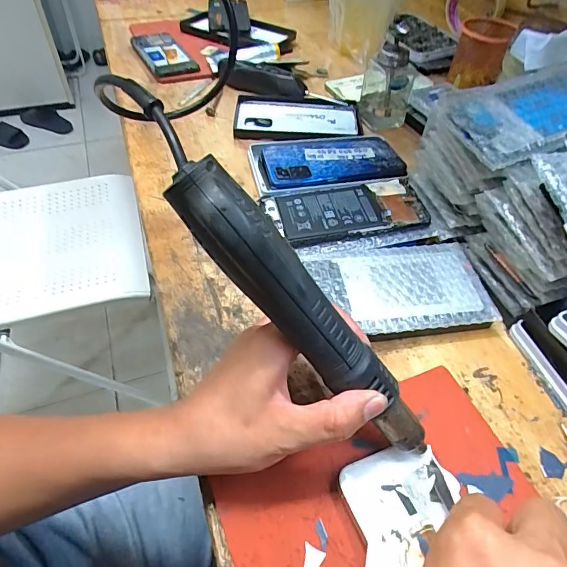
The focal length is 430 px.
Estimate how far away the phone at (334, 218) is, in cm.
43.6
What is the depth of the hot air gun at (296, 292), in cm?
24.4
